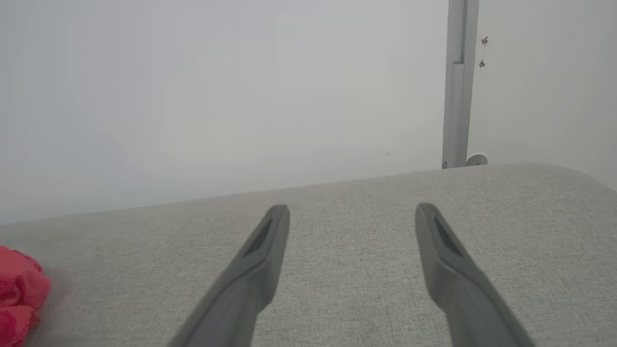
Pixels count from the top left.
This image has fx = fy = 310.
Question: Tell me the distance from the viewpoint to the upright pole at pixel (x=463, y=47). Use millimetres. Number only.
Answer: 496

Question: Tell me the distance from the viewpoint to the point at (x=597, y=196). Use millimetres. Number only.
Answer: 316

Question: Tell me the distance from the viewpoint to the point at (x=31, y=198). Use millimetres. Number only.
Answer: 620

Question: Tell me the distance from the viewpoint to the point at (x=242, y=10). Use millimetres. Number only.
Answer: 464

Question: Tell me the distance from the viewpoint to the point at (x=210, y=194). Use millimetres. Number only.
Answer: 610

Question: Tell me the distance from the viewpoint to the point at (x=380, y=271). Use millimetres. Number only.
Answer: 265

